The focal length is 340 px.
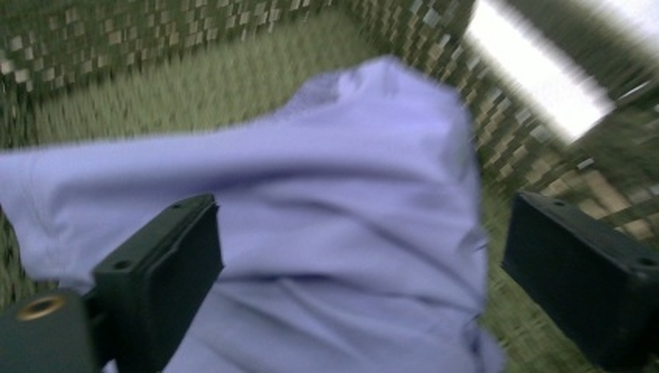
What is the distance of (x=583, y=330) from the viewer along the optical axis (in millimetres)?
68

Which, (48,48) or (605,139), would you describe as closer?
(605,139)

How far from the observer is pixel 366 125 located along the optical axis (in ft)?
0.480

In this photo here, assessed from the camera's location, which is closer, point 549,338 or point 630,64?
point 630,64

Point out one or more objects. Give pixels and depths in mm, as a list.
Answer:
- garment (350, 193): 137 mm

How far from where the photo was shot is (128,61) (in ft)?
0.807

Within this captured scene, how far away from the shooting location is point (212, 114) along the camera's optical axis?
0.770ft

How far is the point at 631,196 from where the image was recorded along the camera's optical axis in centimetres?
13.4

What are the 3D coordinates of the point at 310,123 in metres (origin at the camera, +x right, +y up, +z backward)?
(-0.008, 0.027, -0.148)

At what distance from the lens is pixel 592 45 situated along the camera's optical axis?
119 millimetres

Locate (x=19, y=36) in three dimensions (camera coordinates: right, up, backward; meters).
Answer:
(-0.185, 0.090, -0.201)

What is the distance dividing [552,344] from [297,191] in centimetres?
15.0

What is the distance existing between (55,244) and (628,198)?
0.762 feet

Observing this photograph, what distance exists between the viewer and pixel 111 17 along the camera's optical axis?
0.220m

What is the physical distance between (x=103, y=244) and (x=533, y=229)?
0.149m

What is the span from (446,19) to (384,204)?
0.118 m

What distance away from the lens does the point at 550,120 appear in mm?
154

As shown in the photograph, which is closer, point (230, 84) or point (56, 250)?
point (56, 250)
